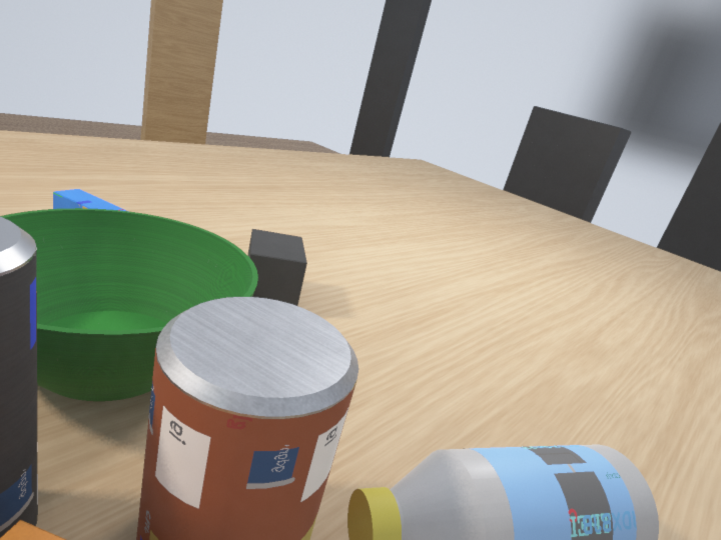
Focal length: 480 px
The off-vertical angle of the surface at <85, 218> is 10 deg.
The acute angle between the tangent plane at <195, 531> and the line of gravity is 0 deg.
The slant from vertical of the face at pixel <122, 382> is 33 deg.
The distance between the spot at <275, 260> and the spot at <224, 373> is 25.0 centimeters.
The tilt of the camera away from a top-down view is 68 deg.
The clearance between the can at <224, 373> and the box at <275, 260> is 18.0 centimeters.
